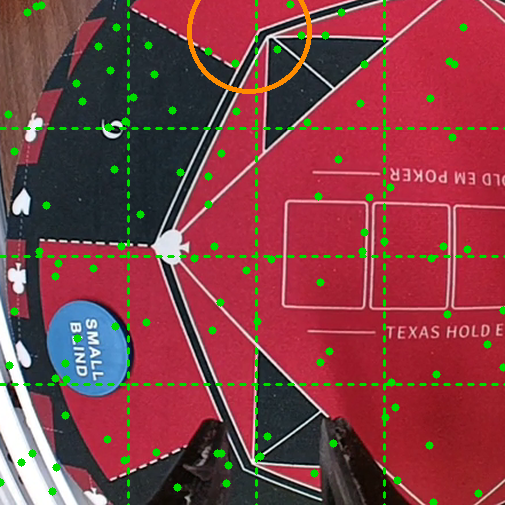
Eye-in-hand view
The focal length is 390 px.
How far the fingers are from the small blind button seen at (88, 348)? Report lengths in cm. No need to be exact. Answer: 12 centimetres
